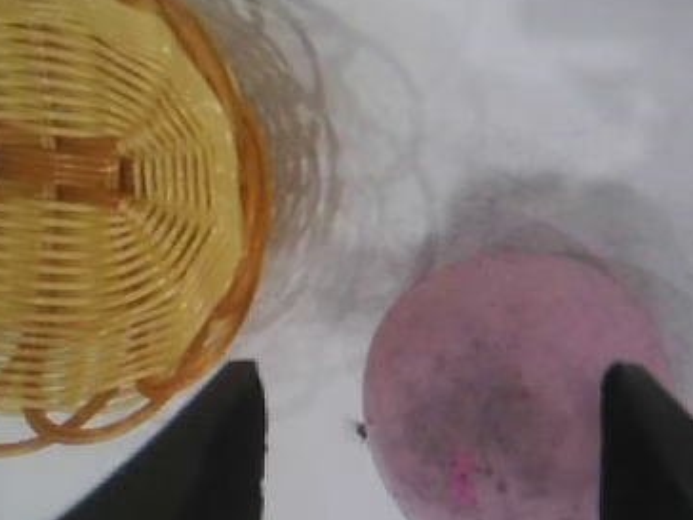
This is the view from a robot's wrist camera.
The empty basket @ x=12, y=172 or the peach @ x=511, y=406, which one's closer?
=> the peach
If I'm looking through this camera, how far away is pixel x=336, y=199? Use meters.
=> 0.233m
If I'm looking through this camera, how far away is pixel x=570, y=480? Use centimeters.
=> 17.2cm
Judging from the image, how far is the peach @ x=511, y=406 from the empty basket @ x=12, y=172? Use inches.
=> 5.5in
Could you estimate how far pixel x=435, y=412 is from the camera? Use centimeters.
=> 18.3cm
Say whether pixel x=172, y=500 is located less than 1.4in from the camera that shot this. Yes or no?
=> no
